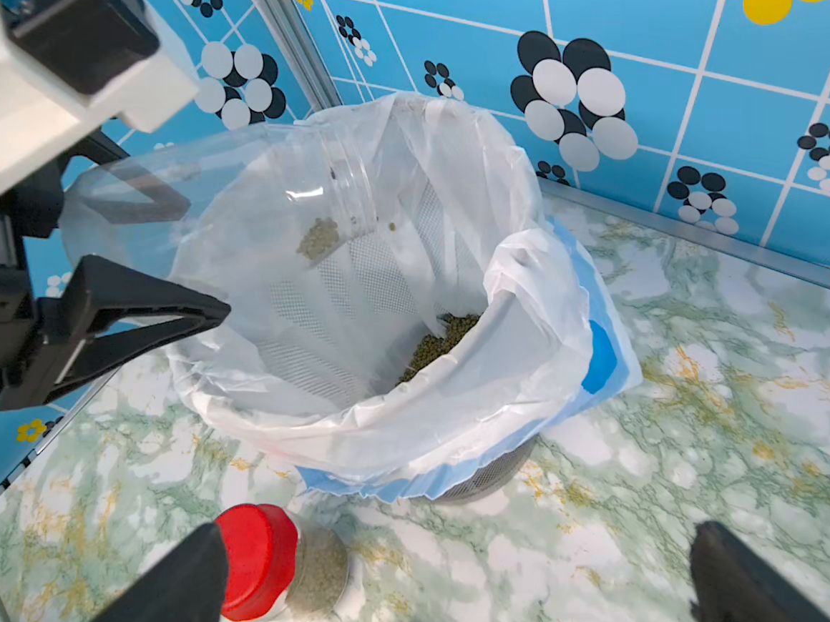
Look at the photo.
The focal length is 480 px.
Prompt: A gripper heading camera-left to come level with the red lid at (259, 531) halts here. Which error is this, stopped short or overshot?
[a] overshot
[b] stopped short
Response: b

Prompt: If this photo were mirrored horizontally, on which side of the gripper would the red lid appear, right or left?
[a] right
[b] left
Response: a

